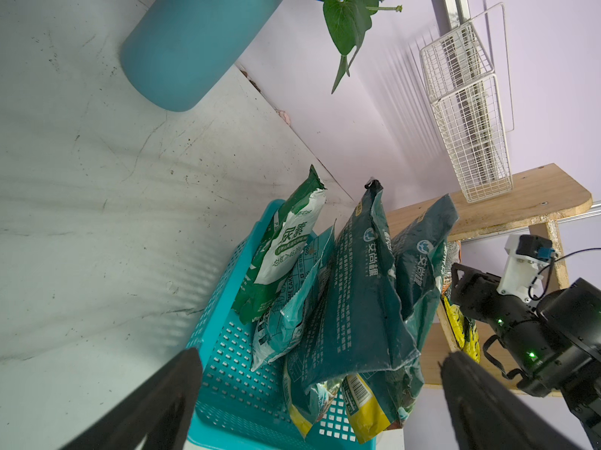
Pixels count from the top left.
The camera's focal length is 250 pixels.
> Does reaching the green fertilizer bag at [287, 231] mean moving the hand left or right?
Left.
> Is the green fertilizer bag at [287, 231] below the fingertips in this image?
No.
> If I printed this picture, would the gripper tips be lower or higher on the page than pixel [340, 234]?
Lower.
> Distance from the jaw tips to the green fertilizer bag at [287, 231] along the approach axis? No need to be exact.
18 centimeters.
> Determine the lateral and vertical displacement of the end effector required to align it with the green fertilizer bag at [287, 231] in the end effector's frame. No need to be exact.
4 centimeters left, 5 centimeters down.
